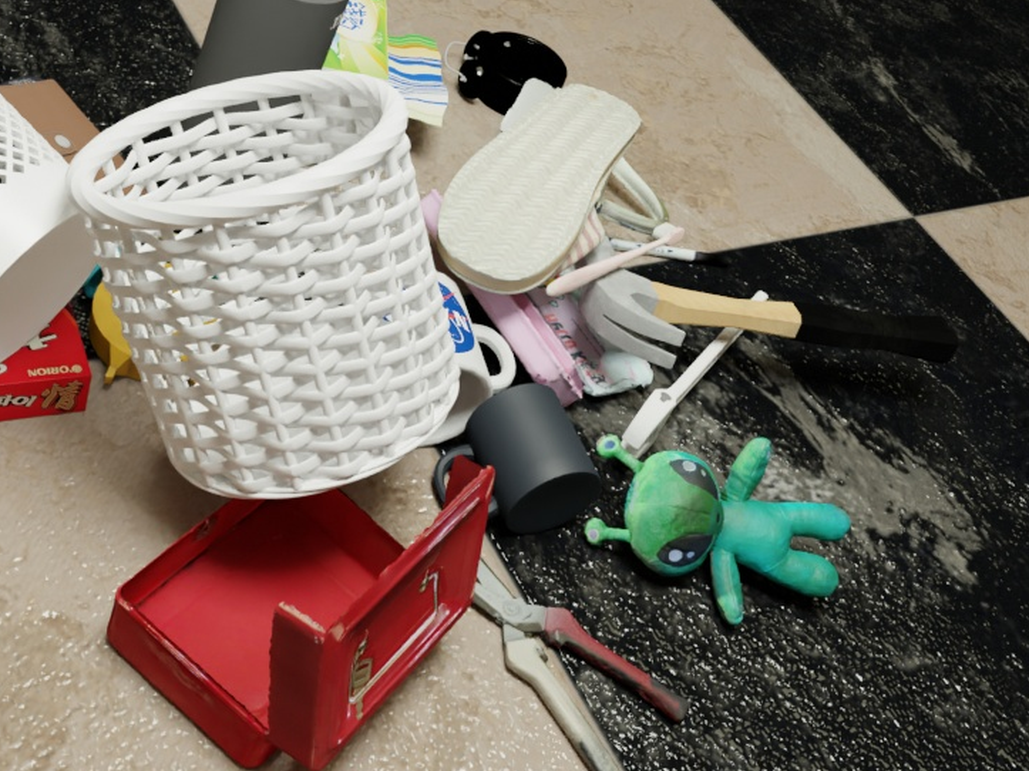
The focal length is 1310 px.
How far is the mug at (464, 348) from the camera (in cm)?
92.5
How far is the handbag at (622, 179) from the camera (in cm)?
116.1
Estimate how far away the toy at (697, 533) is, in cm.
92.4
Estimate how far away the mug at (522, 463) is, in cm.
90.0
